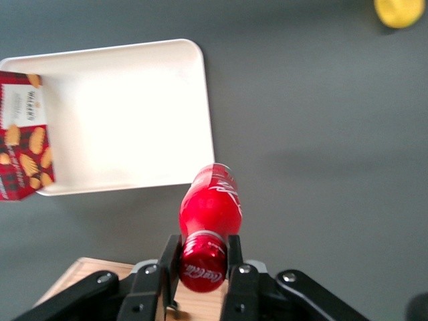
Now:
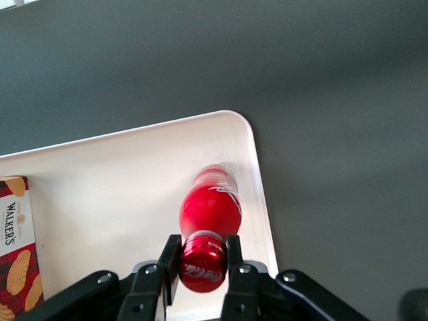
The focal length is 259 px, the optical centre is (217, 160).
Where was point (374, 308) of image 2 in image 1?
[275, 189]
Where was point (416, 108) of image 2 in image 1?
[319, 52]
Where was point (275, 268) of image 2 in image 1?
[212, 156]
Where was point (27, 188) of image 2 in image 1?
[40, 84]
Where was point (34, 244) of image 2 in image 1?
[46, 125]
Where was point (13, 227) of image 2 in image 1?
[32, 109]
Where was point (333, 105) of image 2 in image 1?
[261, 44]
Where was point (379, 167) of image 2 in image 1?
[289, 92]
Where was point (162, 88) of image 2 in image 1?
[140, 18]
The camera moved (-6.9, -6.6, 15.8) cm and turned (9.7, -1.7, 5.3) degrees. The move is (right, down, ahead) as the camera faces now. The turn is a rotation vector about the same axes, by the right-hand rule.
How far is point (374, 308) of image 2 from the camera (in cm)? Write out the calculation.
In image 1: (275, 189)
Lens distortion: small
Corrected for the turn = (275, 189) rotated by (-9.7, 1.7, -5.3) degrees = (290, 229)
Parallax in x = 290 - 374 = -84 px
Pixels from centre = 290 - 217 = 73 px
Depth = (focal length * move right - pixels from centre * move ahead) / parallax = (259 * (-6.9) - 73 * 15.8) / (-84) = (-1787.1 - 1153.4) / (-84) = -2940.5 / (-84) = 35.0 cm
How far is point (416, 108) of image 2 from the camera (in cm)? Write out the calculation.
In image 1: (319, 52)
Lens distortion: small
Corrected for the turn = (319, 52) rotated by (-9.7, 1.7, -5.3) degrees = (314, 91)
Parallax in x = 314 - 416 = -102 px
Pixels from centre = 314 - 217 = 97 px
Depth = (focal length * move right - pixels from centre * move ahead) / parallax = (259 * (-6.9) - 97 * 15.8) / (-102) = (-1787.1 - 1532.6) / (-102) = -3319.7 / (-102) = 32.5 cm
